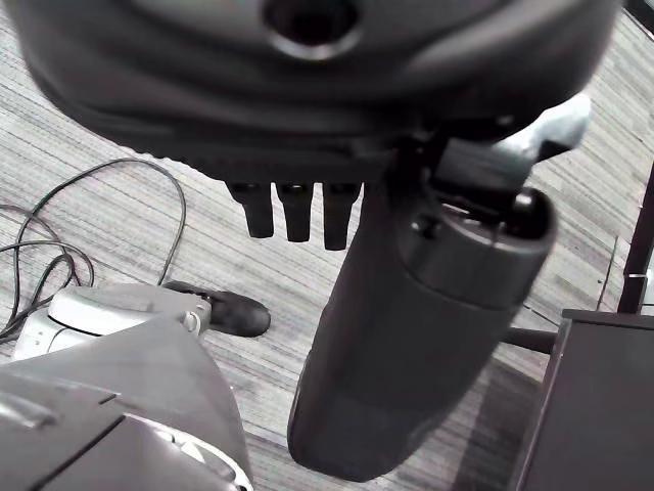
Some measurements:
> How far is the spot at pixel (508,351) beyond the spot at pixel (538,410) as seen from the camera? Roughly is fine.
by 33 centimeters
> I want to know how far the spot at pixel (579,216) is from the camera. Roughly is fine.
Maybe 86 centimeters.
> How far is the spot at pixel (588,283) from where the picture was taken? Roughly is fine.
The depth is 85 centimeters.
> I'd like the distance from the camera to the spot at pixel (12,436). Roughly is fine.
Somewhere near 9 centimeters.
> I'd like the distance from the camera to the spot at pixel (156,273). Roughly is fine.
Its depth is about 57 centimeters.
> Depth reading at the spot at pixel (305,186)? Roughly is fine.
Roughly 11 centimeters from the viewpoint.
